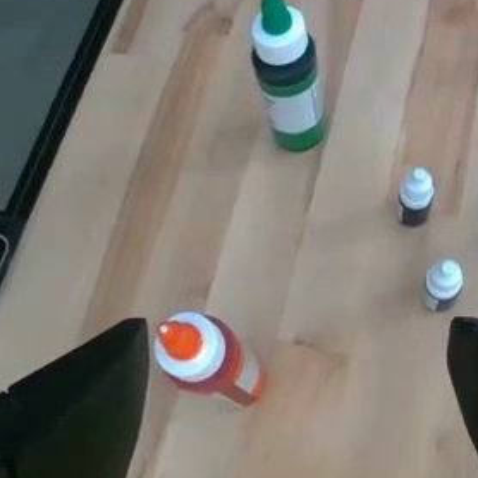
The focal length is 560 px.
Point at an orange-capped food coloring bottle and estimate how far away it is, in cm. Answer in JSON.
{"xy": [205, 360], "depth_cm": 22.6}
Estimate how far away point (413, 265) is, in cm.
32.1
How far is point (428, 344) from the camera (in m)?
0.303
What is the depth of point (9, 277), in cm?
36.7
